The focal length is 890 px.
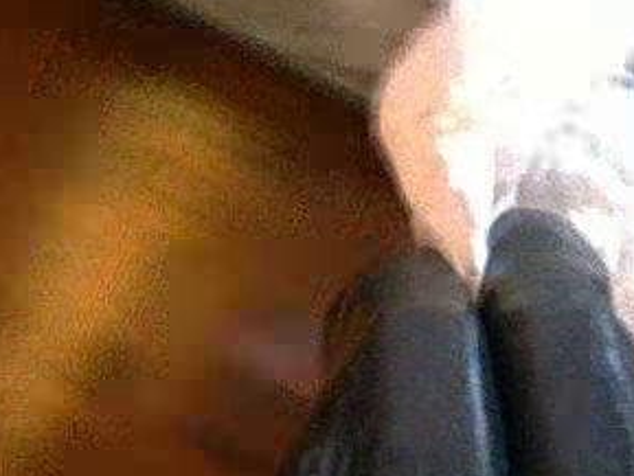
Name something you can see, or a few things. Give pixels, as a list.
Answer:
- crumpled white wad [571,62]

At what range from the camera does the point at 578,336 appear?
0.207ft

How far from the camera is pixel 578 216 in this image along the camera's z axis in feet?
0.325

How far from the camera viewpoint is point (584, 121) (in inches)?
4.03

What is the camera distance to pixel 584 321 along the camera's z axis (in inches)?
2.55

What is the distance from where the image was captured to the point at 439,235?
3.34 inches

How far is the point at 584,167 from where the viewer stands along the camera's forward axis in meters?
0.101

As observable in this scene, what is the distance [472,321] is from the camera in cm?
6.8
